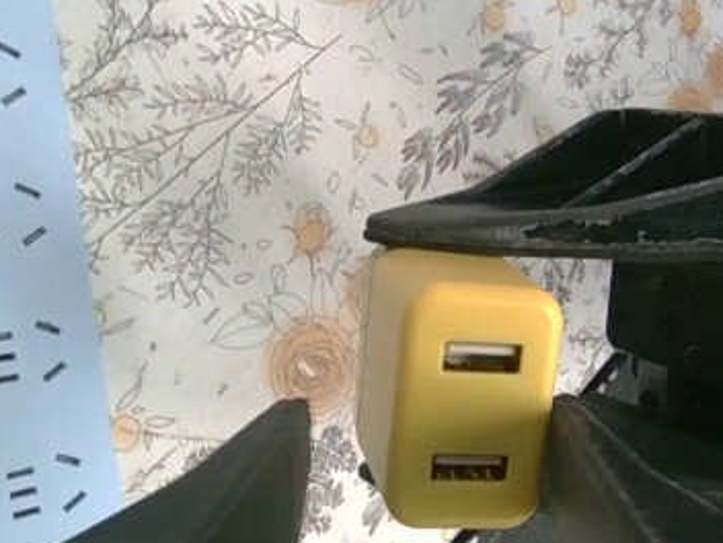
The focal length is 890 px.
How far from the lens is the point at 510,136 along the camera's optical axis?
1.343ft

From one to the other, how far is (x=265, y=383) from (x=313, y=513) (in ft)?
0.19

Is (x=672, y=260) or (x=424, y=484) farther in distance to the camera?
(x=672, y=260)

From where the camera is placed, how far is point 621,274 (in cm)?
21.7

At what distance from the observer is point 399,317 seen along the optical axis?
0.441 feet

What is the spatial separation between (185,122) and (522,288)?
22.2cm

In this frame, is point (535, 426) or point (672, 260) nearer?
point (535, 426)

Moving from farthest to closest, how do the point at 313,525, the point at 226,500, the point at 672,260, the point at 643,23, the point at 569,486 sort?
the point at 643,23 > the point at 313,525 > the point at 672,260 > the point at 569,486 > the point at 226,500

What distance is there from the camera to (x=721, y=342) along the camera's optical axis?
0.20 metres

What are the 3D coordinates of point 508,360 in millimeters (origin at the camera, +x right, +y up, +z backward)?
(23, -14, -136)

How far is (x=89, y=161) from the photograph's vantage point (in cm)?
31.4

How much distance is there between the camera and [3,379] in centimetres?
27.4

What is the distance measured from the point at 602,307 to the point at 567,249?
299mm

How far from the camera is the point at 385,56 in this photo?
37.3 cm

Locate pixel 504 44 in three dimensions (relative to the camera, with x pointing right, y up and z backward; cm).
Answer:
(6.6, 10.4, -40.6)

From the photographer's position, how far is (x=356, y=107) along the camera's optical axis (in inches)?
14.44

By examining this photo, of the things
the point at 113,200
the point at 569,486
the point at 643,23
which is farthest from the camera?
the point at 643,23

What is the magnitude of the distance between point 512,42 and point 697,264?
0.23 metres

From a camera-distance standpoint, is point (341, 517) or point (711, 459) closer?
point (711, 459)

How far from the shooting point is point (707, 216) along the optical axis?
0.15 metres

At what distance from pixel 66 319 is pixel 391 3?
18.8 cm

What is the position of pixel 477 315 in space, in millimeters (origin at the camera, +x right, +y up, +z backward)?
(18, -7, -132)
